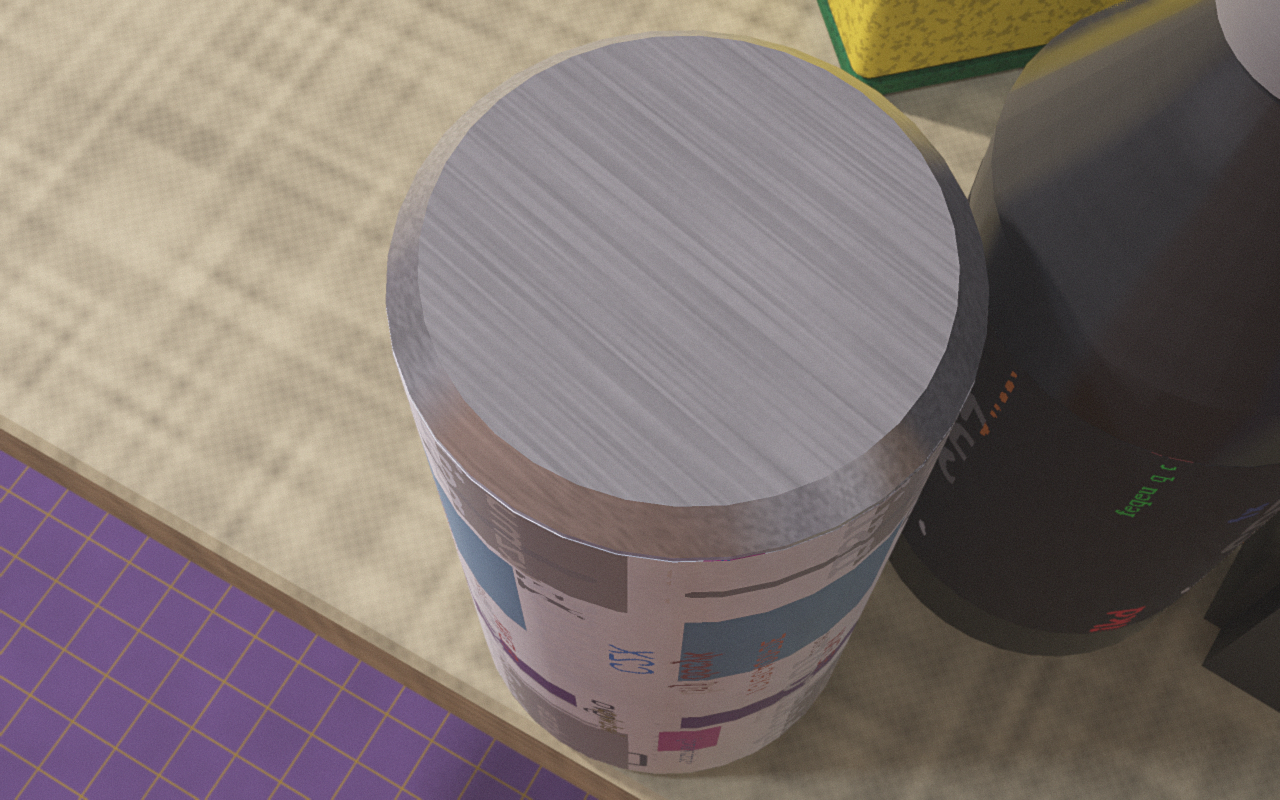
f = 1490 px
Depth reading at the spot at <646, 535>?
Roughly 0.148 metres.
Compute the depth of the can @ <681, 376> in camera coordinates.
0.153 metres.
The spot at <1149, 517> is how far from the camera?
About 0.202 metres from the camera.
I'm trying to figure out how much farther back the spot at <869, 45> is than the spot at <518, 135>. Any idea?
0.134 metres.
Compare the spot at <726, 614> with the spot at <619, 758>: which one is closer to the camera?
The spot at <726, 614>, it seems.
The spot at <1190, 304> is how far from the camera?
The spot at <1190, 304> sits about 0.166 metres away.
